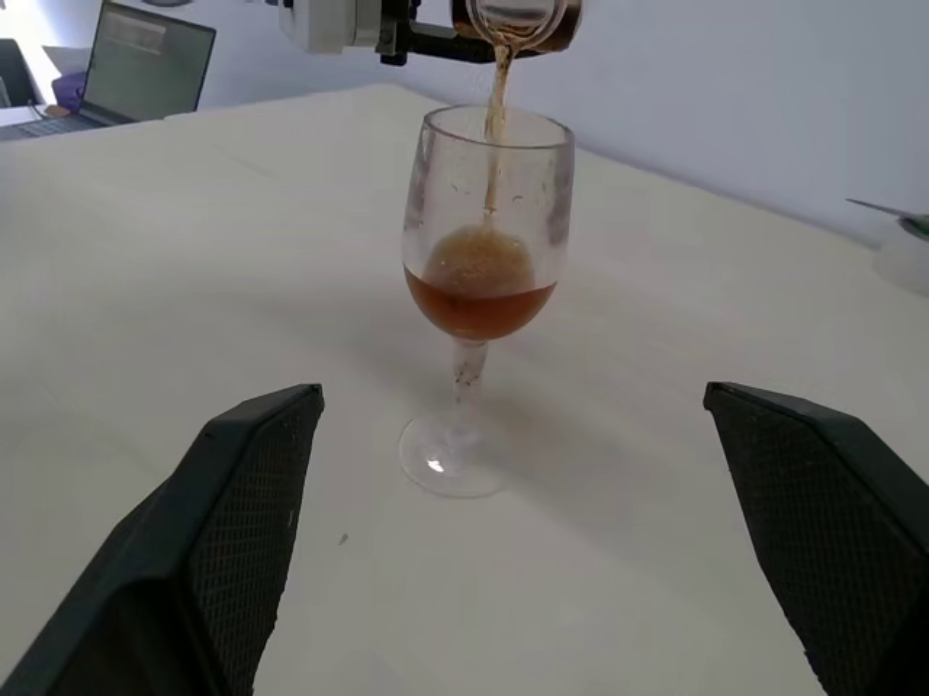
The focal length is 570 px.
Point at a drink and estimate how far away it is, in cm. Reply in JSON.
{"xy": [475, 290], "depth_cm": 23.1}
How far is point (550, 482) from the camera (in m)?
0.32
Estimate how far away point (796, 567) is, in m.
0.08
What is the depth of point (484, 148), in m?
0.21
